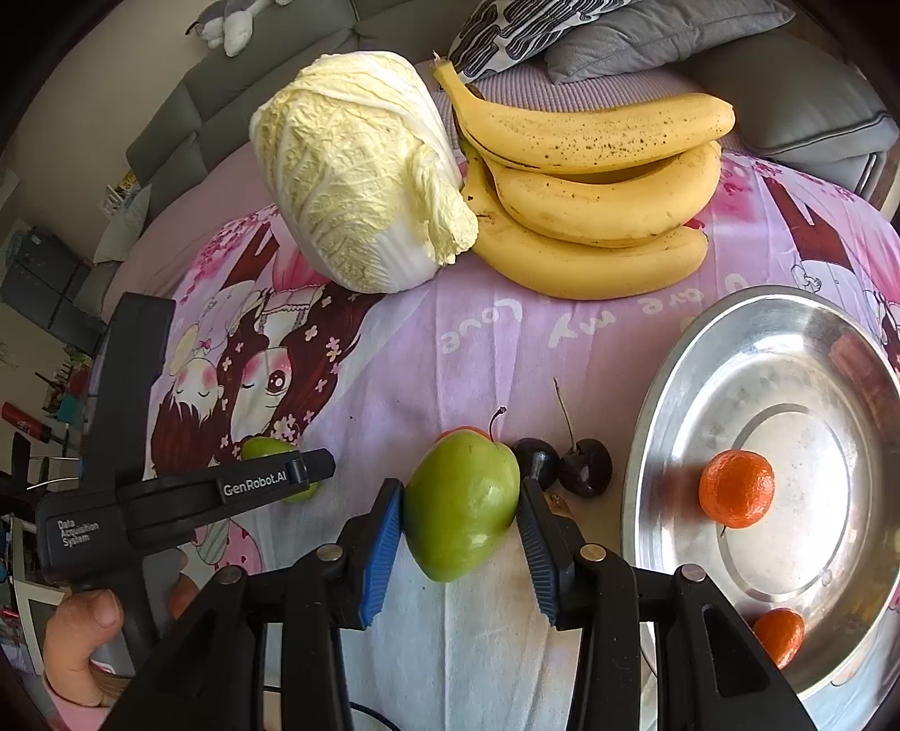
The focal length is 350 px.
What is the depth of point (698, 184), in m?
0.138
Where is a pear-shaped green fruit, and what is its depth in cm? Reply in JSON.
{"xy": [460, 496], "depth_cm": 10.6}
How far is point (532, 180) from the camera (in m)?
0.159
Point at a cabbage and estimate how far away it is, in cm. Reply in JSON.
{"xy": [351, 145], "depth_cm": 11.5}
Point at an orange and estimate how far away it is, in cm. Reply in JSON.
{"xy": [736, 481], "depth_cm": 10.9}
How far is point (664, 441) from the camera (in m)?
0.142
